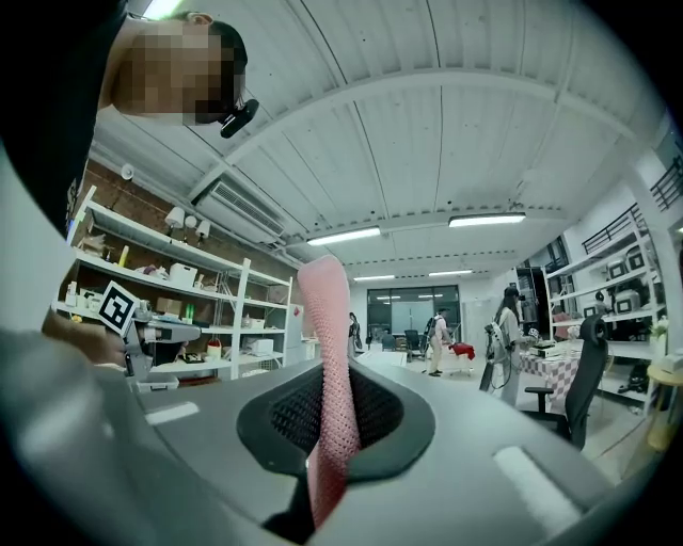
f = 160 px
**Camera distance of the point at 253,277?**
Roughly 2.47 m.

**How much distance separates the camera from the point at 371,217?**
Around 2.55 m.

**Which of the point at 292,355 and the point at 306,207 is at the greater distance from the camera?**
the point at 292,355

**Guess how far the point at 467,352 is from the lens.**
Roughly 2.66 m from the viewpoint.

